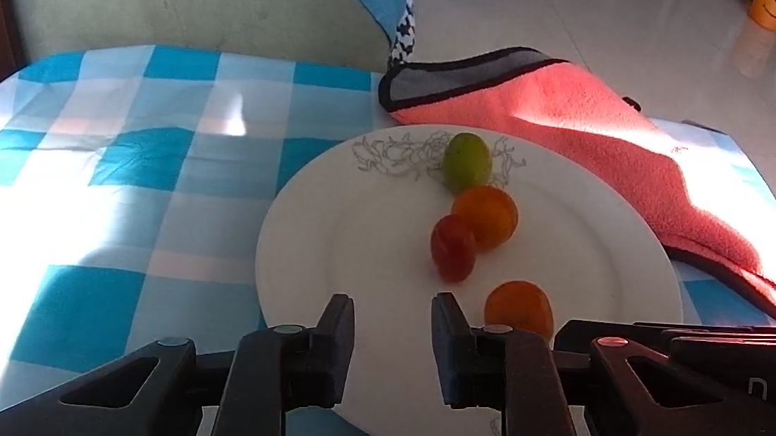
Prompt: Getting the white plate at pixel (349, 226) to the pink towel at pixel (537, 98) means moving it which way on screen, right or left?
Response: right

Prompt: Up or down in the image: which way must the white plate at pixel (349, 226) move to reach the pink towel at pixel (537, 98)?
Response: up

Prompt: Toward which side of the frame must the blue-and-white checked cloth at pixel (95, 206) be moved to get to the white plate at pixel (349, 226)? Say left or right.
Response: right

Prompt: Moving the red tomato at pixel (451, 239) toward the blue-and-white checked cloth at pixel (95, 206): is that a move to the left or to the right in this view?
Response: left

Prompt: I'm trying to figure out the layout here. Is the green fruit at pixel (466, 162) on the left or the right of the blue-and-white checked cloth at pixel (95, 206) in the photo?
Response: right

